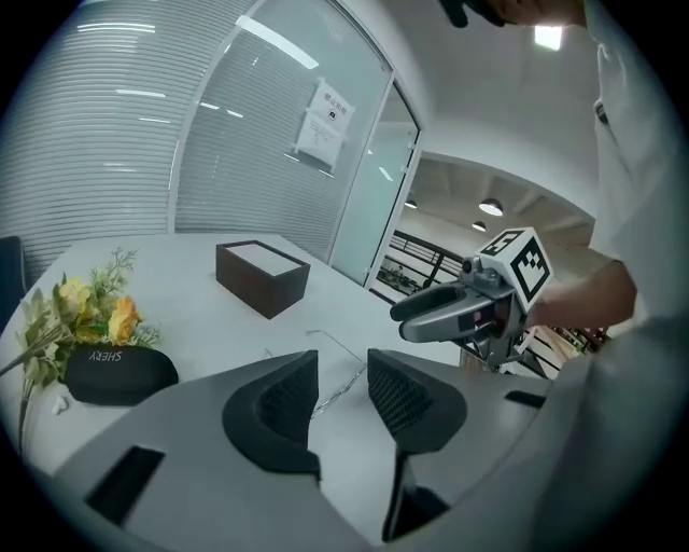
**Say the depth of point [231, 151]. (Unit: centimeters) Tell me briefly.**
In camera coordinates, point [231, 151] has a depth of 54.5cm.

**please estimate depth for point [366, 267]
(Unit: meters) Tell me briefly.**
In camera coordinates, point [366, 267] has a depth of 2.393m.

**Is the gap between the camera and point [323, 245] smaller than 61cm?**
no

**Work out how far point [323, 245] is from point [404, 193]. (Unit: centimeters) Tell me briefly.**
As the crow flies, point [323, 245] to point [404, 193] is 148.4cm.

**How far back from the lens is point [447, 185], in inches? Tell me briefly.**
Point [447, 185] lies at roughly 133.5in from the camera.

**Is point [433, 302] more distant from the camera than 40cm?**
no

